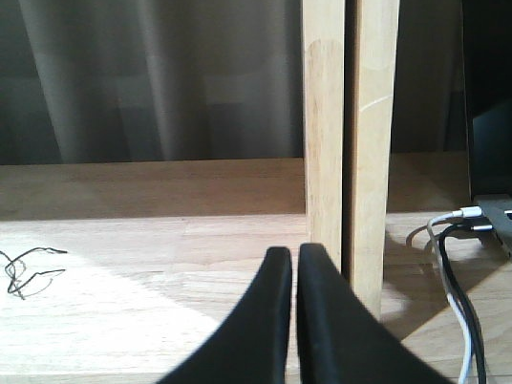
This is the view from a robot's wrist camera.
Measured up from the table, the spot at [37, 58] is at 11.5 centimeters.
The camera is 23.7 centimeters above the table.
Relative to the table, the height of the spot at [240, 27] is 14.3 centimeters.
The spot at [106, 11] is 16.5 centimeters above the table.
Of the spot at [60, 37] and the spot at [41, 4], the spot at [60, 37] is lower.
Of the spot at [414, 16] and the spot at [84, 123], the spot at [414, 16] is higher.
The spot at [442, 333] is 0.0 centimeters above the table.
